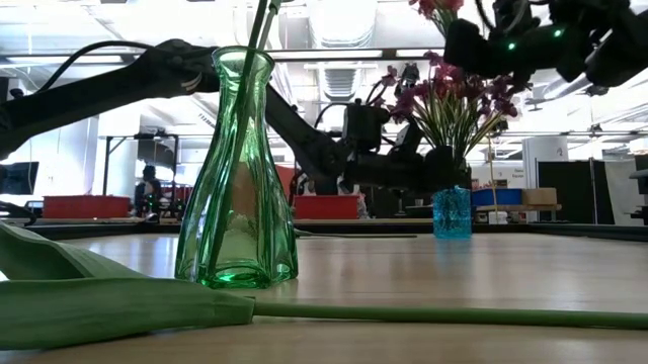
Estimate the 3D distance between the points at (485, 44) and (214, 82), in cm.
42.3
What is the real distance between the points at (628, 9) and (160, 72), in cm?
56.7
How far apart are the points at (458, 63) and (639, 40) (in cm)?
19.4
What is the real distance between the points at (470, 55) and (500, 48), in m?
0.044
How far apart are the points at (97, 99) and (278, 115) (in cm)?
23.3
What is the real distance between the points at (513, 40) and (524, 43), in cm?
1.9
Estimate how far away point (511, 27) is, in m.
0.467
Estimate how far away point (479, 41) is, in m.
0.499
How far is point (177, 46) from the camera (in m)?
0.438
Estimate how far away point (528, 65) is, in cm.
45.6
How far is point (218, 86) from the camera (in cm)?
51.6
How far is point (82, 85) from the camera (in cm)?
41.5
